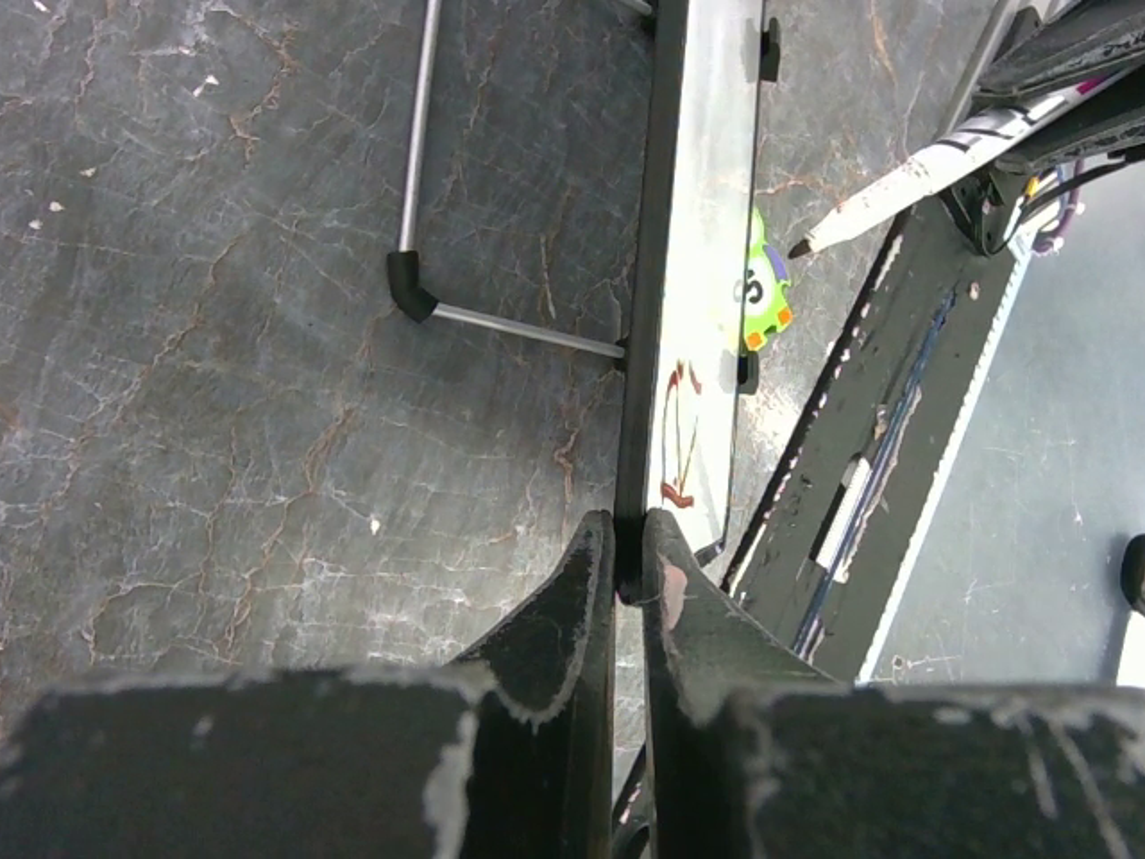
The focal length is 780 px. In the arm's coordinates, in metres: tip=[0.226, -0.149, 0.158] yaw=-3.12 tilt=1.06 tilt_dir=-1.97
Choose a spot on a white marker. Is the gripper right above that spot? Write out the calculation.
White marker: at (999, 126)
Spot straight below the gripper: (379, 500)
Gap right in the image ≈ 0.074 m
Gap up in the image ≈ 0.085 m
Image right, in the arm's axes = (cos(yaw), sin(yaw)) = (cos(-3.12), sin(-3.12)) = (-1.000, -0.022)
Image up, in the arm's axes = (-sin(yaw), cos(yaw)) = (0.022, -1.000)
Move = gap right × image right + gap up × image up = 0.074 × (-1.000, -0.022) + 0.085 × (0.022, -1.000) = (-0.072, -0.087) m
Target = tip + move = (0.226, -0.149) + (-0.072, -0.087) = (0.154, -0.236) m
Length of the move = √((-0.072)² + (-0.087)²) = 0.113 m
Lined up (within 0.02 m)? 0.113 ≥ 0.02, so no
